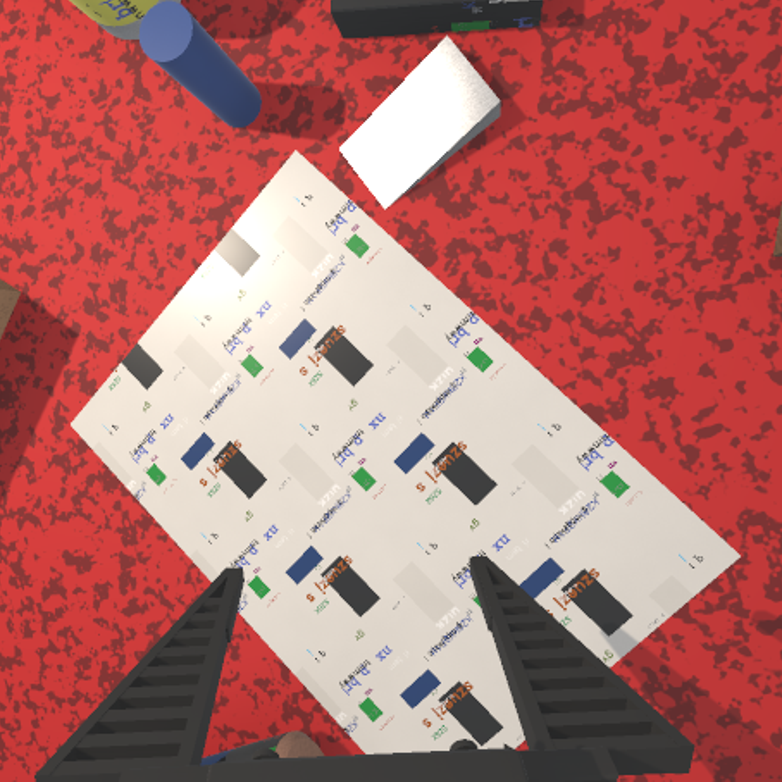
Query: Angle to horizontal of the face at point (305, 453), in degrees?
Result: 0 degrees
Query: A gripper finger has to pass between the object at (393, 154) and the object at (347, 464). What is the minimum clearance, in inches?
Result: 0.3 inches
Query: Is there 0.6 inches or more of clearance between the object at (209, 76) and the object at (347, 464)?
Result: Yes
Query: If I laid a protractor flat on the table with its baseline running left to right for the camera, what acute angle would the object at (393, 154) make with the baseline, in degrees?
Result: 36 degrees
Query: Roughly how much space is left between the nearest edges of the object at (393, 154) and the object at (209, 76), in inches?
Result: 2.0 inches
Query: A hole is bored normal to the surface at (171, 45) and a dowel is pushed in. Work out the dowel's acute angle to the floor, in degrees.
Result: 90 degrees
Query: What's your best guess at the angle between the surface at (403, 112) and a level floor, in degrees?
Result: 14 degrees
